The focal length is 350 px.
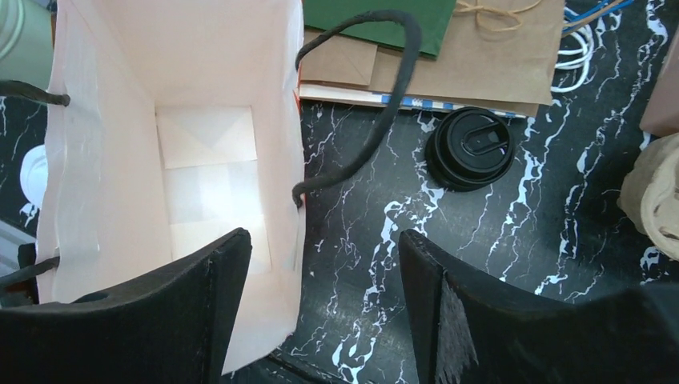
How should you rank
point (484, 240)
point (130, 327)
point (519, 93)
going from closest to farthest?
1. point (130, 327)
2. point (519, 93)
3. point (484, 240)

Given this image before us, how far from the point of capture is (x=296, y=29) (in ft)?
0.733

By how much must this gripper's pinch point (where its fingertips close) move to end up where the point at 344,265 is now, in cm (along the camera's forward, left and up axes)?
(26.6, -1.3, -6.6)

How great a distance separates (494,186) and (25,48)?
524 mm

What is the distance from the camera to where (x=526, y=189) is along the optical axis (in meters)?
0.405

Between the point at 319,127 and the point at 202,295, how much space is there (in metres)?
0.358

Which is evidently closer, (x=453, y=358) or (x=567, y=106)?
(x=453, y=358)

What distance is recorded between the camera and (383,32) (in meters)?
0.390

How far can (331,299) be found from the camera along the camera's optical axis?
0.412 meters

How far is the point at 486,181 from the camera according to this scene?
1.211ft

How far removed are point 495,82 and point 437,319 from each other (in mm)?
347

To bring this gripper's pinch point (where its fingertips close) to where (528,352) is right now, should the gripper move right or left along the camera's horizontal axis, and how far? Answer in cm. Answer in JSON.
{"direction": "right", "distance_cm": 3.7}

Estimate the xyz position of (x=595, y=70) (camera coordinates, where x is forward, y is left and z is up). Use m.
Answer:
(0.413, -0.307, 0.150)

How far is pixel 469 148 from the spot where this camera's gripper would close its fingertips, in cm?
26.8

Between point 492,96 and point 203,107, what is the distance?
1.038ft

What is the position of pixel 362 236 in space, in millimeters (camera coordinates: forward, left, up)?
(417, -27, -49)

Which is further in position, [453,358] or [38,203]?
[38,203]

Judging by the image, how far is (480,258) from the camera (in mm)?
400

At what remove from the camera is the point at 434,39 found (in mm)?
379

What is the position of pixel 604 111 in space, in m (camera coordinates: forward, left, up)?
(0.406, -0.313, 0.099)

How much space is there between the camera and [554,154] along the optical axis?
0.406 metres

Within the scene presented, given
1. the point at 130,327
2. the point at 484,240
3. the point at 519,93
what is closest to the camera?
the point at 130,327

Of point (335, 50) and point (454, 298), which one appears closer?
point (454, 298)

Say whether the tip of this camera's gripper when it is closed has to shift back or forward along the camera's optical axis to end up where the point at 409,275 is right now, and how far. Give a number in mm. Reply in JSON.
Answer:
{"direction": "back", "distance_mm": 20}

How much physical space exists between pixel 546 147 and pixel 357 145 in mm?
224

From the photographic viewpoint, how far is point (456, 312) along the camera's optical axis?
81 millimetres

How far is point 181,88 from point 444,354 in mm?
356
